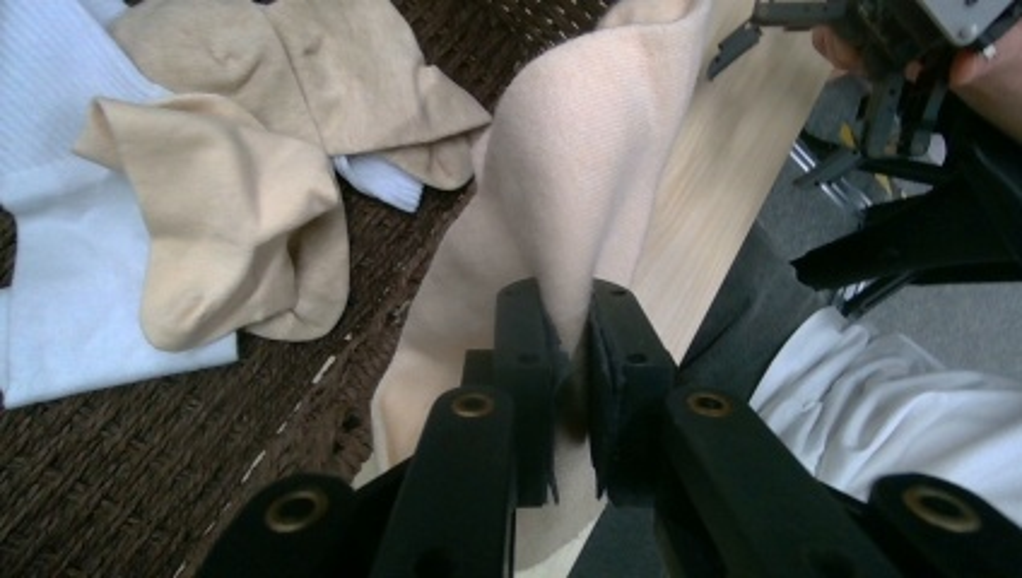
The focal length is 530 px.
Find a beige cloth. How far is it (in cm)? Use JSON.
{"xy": [235, 186], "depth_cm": 20.6}
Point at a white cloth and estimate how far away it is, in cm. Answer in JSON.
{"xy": [80, 350], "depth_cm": 21.2}
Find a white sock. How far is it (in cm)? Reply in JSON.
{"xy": [382, 181], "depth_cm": 26.9}
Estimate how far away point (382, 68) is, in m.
0.254
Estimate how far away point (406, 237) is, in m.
0.281
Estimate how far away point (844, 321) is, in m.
0.486
